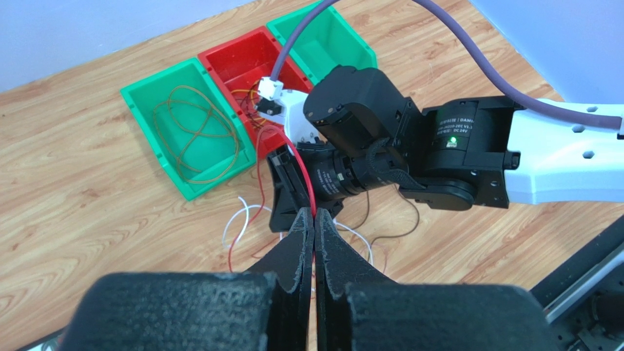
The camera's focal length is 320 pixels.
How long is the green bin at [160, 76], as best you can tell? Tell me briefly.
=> Roughly 7.3 in at its longest.
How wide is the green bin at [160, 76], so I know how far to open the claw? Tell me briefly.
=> Just about 4.7 in.
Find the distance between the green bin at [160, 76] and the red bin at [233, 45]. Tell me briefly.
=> Close to 4.7 in.
